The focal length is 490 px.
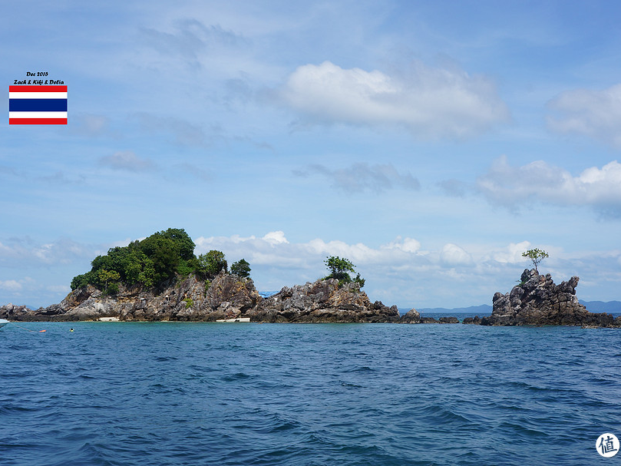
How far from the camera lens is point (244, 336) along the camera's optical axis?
68759 mm

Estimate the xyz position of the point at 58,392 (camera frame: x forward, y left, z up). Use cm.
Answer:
(2498, 1281, -814)

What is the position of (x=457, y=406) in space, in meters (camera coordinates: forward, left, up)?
(22.40, -6.74, -7.95)

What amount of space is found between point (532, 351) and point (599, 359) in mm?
7562

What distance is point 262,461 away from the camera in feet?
48.2

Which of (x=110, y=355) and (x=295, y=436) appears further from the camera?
(x=110, y=355)

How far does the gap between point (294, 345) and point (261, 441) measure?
39.9 m

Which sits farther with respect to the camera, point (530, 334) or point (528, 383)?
point (530, 334)

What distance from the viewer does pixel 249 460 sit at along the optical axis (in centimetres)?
1473

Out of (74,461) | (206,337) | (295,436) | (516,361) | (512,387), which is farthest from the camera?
(206,337)

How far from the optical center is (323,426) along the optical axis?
18.8 metres

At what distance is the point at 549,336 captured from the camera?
68971mm

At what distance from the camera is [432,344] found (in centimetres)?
5861

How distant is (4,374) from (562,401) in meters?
32.4

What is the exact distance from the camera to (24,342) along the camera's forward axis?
189 feet

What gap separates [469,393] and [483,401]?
6.52ft

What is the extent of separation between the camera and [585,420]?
19.8m

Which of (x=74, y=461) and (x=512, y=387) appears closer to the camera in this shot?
(x=74, y=461)

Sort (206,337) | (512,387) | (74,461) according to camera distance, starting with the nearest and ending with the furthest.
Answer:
(74,461) → (512,387) → (206,337)

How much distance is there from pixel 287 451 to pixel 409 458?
12.5ft

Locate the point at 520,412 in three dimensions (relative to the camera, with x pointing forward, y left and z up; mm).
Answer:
(21269, -9131, -7816)

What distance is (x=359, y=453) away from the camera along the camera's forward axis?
15545 mm

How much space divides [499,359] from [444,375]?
11767 mm
